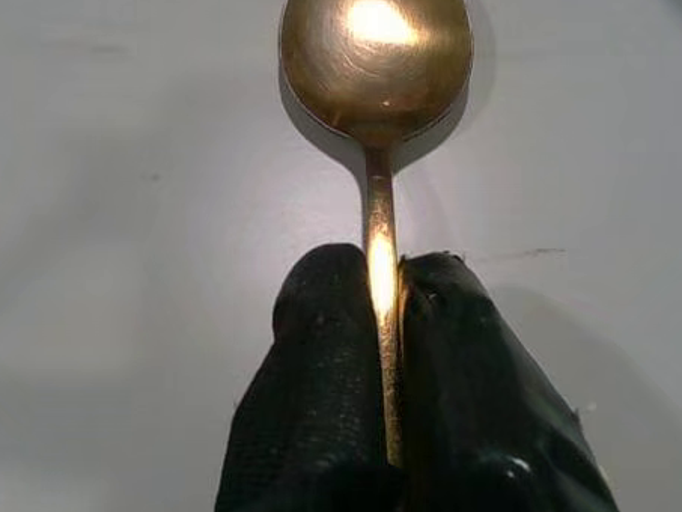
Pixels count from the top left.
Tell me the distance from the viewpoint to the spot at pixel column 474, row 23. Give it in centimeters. 14.1 cm.
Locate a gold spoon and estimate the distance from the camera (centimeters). column 375, row 27, 11.8 cm
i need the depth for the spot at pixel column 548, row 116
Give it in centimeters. 13.1 cm.
